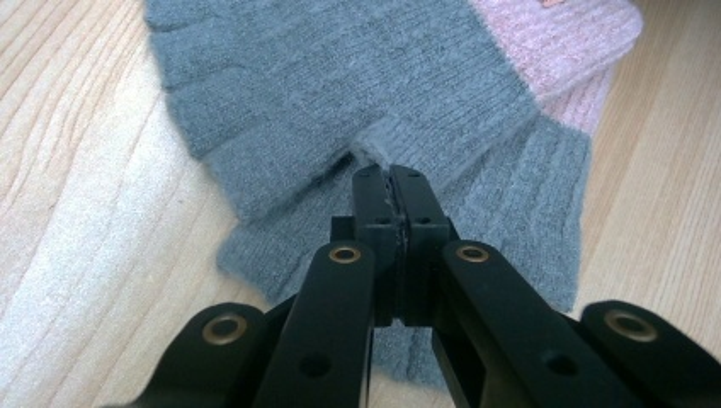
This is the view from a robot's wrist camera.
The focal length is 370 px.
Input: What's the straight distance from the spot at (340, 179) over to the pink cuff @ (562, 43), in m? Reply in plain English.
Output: distance from the spot at (340, 179) to the pink cuff @ (562, 43) is roughly 0.104 m
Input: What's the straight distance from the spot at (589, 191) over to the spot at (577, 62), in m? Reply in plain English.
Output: distance from the spot at (589, 191) to the spot at (577, 62) is roughly 0.051 m
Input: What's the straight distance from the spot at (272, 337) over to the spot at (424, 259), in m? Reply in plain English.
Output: distance from the spot at (272, 337) to the spot at (424, 259) is roughly 0.036 m
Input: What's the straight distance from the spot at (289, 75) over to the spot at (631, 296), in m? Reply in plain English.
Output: distance from the spot at (289, 75) to the spot at (631, 296) is roughly 0.153 m
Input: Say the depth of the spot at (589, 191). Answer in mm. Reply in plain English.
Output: The camera is separated from the spot at (589, 191) by 150 mm.
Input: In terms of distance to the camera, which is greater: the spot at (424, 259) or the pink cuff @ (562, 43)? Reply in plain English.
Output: Seen from the camera, of the spot at (424, 259) and the pink cuff @ (562, 43) the further one is the pink cuff @ (562, 43).
